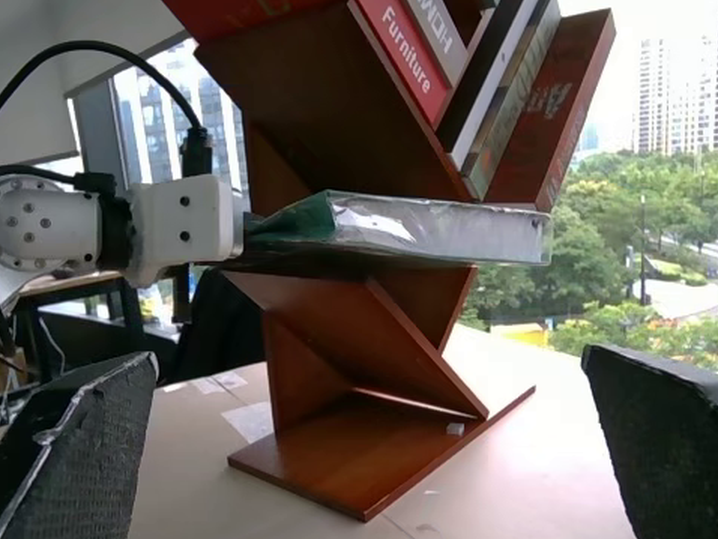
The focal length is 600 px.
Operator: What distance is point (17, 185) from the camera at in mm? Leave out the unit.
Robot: 309
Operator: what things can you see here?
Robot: i can see a wooden shelf, some books, a robot arm, a plastic-wrapped item, a table, black gripper jaws, windows, trees and buildings.
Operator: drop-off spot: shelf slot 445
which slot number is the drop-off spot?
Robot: the drop-off spot is shelf slot 445.
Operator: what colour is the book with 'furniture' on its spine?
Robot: red with white lettering
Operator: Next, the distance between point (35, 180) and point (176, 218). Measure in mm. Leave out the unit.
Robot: 82
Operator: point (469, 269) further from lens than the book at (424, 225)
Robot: yes
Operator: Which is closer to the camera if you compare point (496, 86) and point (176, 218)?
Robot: point (176, 218)
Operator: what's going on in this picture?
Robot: a white robot arm is holding a flat, plastic-wrapped item by a wooden shelf on a table, with big windows behind it.
